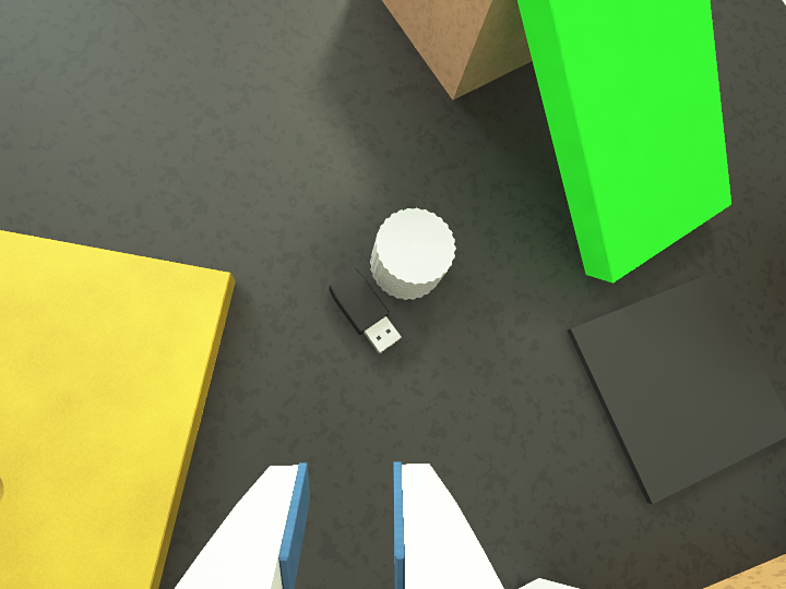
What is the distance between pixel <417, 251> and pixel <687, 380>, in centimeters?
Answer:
14.4 cm
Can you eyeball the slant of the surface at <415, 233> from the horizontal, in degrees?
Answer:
0°
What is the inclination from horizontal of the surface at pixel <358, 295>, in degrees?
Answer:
0°
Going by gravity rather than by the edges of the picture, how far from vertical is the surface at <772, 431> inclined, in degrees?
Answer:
90°
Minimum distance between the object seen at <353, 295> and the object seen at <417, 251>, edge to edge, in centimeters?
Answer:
0.5 cm
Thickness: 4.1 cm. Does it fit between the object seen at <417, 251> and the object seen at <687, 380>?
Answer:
Yes
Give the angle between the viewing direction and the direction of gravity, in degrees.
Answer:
17°
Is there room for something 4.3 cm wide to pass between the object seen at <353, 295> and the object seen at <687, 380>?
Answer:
Yes
